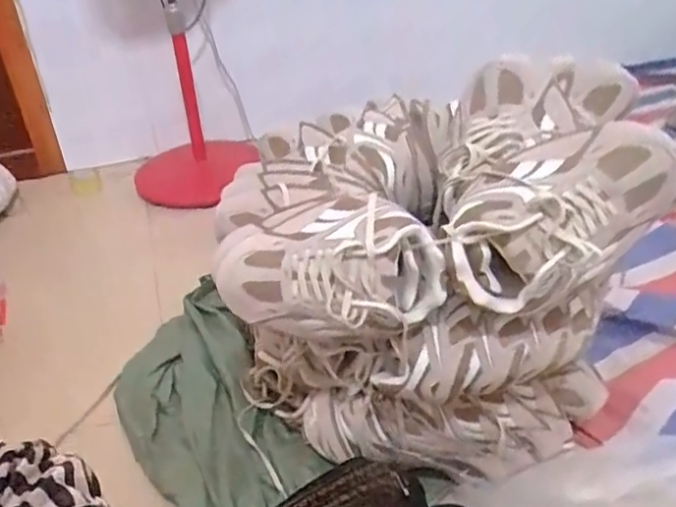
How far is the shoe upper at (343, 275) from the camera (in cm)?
70.6
